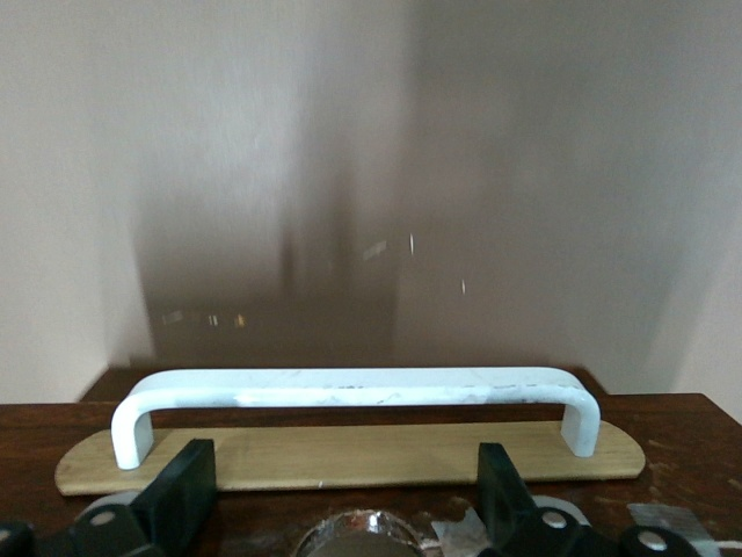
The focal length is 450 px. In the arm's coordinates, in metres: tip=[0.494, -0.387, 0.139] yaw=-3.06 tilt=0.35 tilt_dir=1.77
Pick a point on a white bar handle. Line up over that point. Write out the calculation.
White bar handle: at (353, 389)
Going straight down, the gripper lands at: (348, 285)
Error right in the image: about 0.004 m
Error up in the image: about 0.021 m, ignoring height (the point only appears below the landing spot because of the viewpoint)
Image right, in the arm's axes = (cos(yaw), sin(yaw)) = (cos(-3.06), sin(-3.06)) = (-0.997, -0.082)
Image up, in the arm's axes = (-sin(yaw), cos(yaw)) = (0.082, -0.997)
Move = error right * image right + error up * image up = 0.004 * (-0.997, -0.082) + 0.021 * (0.082, -0.997) = (-0.002, -0.021) m
New position = tip + move = (0.494, -0.387) + (-0.002, -0.021) = (0.492, -0.408) m
Length of the move = sqrt((-0.002)^2 + (-0.021)^2) = 0.021 m
Lined up before moving (within 0.02 m)? 0.021 >= 0.02, so no
